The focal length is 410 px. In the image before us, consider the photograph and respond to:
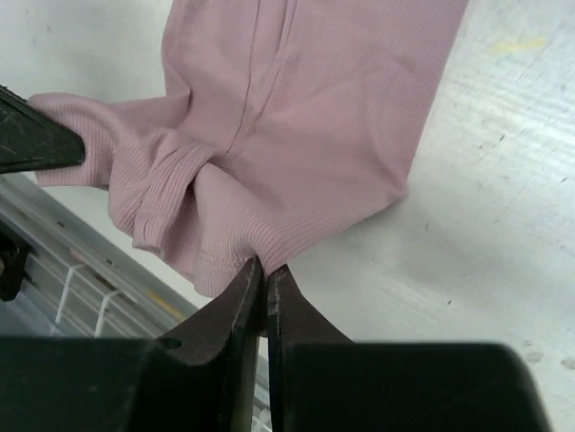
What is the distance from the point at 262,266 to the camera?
0.447 ft

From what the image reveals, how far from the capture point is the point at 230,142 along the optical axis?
26.9 cm

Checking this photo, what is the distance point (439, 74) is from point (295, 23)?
3.61 inches

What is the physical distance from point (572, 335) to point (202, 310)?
0.197 metres

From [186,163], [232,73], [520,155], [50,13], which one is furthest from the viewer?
[50,13]

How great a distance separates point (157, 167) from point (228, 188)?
0.128ft

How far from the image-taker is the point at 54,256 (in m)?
0.381

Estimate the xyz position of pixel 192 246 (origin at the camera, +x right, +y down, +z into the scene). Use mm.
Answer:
(-39, 13, 171)

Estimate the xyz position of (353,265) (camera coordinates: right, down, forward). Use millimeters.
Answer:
(40, 30, 250)

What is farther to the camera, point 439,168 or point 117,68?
point 117,68

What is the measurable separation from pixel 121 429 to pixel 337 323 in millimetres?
239

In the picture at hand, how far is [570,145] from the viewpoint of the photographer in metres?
0.197

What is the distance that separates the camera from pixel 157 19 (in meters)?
0.300

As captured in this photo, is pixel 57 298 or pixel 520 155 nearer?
pixel 520 155

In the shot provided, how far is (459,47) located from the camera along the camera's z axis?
0.214 m

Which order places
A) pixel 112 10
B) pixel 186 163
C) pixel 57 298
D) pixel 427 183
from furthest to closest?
pixel 57 298 → pixel 112 10 → pixel 427 183 → pixel 186 163

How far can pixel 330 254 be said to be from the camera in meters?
0.256

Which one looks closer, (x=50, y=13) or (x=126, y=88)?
(x=126, y=88)

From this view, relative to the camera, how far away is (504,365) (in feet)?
0.108

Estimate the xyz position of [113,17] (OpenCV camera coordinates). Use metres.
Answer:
(-0.135, -0.153, 0.319)

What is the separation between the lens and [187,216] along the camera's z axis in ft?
0.563

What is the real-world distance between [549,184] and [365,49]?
11.9cm

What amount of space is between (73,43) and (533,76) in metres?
0.337
